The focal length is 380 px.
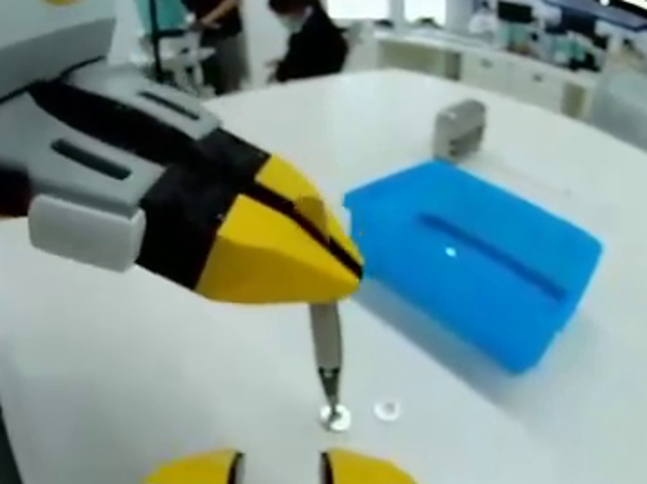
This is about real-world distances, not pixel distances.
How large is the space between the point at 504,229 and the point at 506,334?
0.121m

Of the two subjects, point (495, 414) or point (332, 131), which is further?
point (332, 131)

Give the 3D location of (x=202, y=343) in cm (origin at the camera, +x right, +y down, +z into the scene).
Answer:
(-7.4, 6.3, 21.9)

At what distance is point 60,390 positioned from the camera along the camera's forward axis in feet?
0.579

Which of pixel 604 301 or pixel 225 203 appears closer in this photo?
pixel 225 203

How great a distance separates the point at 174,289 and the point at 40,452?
0.495ft

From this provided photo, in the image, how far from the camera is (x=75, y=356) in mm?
201

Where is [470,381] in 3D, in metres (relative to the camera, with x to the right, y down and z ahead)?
(0.087, 0.079, 0.200)

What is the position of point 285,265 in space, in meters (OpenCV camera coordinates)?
(-0.010, 0.006, 0.103)

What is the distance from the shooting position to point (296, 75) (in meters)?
1.940

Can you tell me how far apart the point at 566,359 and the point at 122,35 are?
4.018 metres

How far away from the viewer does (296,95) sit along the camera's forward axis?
0.774 m

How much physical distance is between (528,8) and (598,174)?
517.4 cm

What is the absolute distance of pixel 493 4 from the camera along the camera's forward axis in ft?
13.785

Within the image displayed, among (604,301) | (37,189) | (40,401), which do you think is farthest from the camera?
(604,301)

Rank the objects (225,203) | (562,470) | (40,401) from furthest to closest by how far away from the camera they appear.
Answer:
(40,401) > (562,470) > (225,203)

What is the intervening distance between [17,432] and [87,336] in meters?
0.086

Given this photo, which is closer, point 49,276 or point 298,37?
point 49,276

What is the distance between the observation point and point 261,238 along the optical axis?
100 mm

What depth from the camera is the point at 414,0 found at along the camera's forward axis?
4.783 meters

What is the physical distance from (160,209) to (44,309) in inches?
9.17

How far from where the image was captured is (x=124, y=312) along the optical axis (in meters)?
0.237

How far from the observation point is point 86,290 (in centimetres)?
25.4
